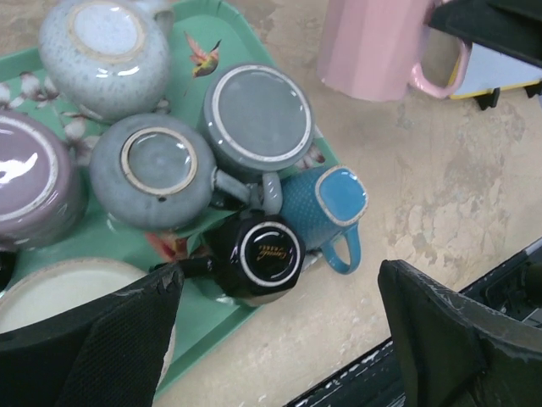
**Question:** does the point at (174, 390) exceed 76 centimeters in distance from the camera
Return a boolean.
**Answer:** false

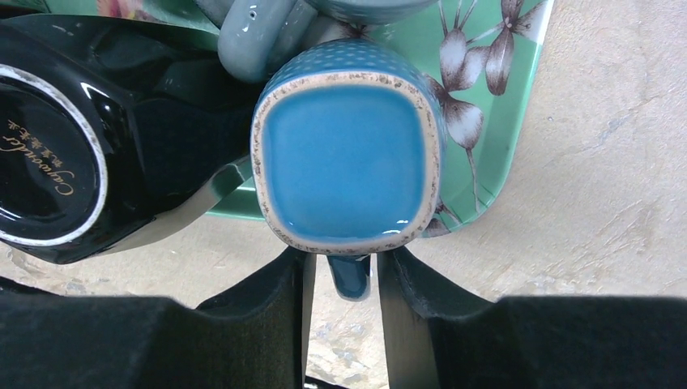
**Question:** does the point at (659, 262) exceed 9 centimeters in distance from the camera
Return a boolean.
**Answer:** true

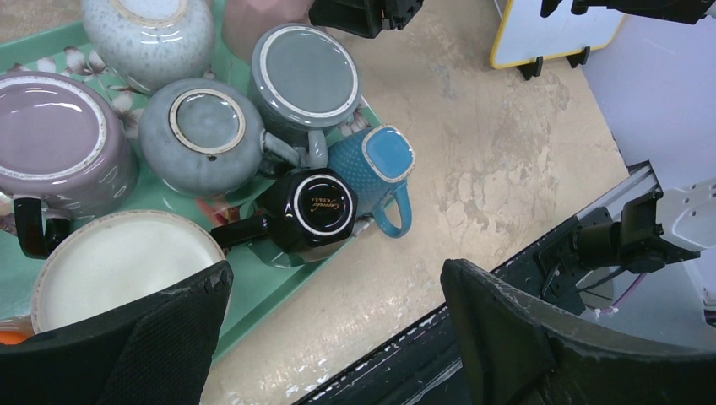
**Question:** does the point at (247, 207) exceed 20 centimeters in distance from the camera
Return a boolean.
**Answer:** true

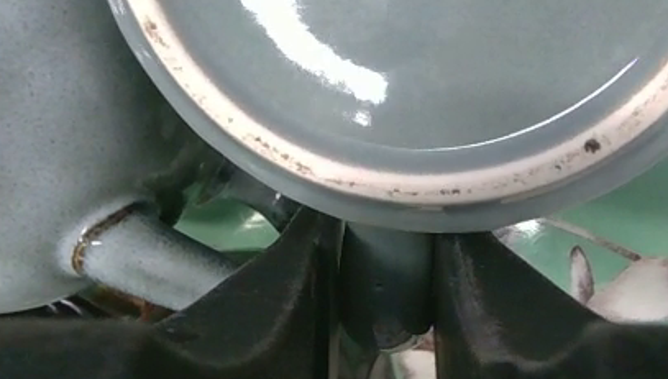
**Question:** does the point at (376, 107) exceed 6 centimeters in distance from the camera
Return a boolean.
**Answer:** true

